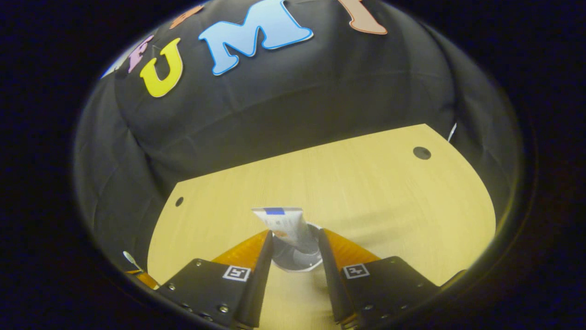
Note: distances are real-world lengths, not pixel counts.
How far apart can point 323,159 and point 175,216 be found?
24.04 inches

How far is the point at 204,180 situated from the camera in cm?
56.1

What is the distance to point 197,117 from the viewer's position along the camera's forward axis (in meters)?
0.498

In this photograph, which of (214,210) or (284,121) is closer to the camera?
(214,210)

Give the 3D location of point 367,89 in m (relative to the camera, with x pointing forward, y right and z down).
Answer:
(0.399, 0.250, -0.294)

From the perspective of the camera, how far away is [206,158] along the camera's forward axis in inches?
23.83

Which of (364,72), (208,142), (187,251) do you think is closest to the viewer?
(187,251)

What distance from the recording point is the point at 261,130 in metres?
0.508

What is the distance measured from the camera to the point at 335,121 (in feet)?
1.574

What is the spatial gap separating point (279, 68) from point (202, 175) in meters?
0.593

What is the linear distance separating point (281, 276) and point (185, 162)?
0.741 meters

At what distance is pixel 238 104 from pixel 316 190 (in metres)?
0.406

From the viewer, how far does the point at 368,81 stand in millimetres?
380

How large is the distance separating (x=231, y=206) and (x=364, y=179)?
1.195ft

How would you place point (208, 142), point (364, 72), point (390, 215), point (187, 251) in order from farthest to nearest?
point (208, 142) > point (364, 72) > point (187, 251) > point (390, 215)

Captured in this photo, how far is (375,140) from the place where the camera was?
1.387 feet

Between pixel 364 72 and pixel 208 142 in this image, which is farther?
pixel 208 142

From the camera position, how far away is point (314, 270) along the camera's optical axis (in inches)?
7.67

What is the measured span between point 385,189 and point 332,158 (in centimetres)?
18.9

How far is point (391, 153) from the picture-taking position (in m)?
0.354

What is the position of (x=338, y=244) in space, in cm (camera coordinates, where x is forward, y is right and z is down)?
(10.5, 3.8, 7.6)

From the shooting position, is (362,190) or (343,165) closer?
(362,190)

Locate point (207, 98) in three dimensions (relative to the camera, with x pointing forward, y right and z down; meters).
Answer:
(0.448, -0.328, -0.292)
